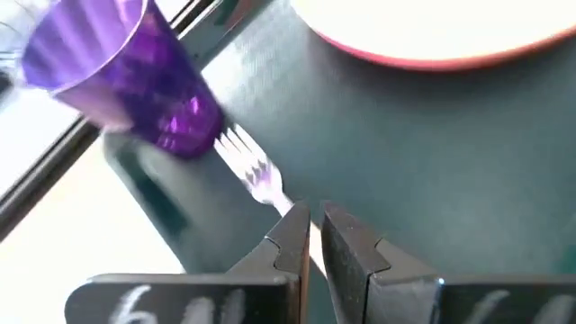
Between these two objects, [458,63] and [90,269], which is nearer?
[458,63]

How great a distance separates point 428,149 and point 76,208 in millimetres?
296

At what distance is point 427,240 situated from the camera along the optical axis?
172mm

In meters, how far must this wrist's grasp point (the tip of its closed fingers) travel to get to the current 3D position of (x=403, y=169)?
0.11

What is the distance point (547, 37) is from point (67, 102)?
27.4 centimetres

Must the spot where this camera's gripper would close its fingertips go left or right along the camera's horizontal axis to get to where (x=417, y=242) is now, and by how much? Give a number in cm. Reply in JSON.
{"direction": "right", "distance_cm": 6.6}

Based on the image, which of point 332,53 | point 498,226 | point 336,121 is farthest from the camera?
point 332,53

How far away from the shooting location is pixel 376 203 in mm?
189

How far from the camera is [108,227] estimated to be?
9.52 inches

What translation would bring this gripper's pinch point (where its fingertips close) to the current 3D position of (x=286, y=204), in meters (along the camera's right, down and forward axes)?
(-0.013, 0.009, 0.094)

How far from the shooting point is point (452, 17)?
0.22 meters

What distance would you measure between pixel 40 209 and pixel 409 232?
0.32m

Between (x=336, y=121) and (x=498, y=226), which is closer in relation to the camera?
(x=498, y=226)

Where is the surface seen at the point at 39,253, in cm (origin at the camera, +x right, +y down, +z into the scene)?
(-21.9, 7.7, 25.2)

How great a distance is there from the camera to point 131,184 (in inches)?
9.93

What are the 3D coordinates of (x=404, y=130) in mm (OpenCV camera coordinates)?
(80, -24, 204)

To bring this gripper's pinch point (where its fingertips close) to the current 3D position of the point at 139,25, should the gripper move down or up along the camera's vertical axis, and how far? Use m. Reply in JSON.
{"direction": "up", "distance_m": 0.094}

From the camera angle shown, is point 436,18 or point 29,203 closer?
point 436,18

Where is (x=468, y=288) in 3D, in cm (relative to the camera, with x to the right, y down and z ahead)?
(2.2, 1.5, 3.5)

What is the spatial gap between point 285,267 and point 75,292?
36mm

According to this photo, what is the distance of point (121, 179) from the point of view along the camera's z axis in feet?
0.84

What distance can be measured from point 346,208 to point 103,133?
0.25 m

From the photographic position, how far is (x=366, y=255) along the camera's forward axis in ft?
0.22

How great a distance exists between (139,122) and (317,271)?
0.15 meters

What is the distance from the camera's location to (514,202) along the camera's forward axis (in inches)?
6.61

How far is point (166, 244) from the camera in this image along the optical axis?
21.9 centimetres

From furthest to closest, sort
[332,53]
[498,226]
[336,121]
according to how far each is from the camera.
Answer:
1. [332,53]
2. [336,121]
3. [498,226]
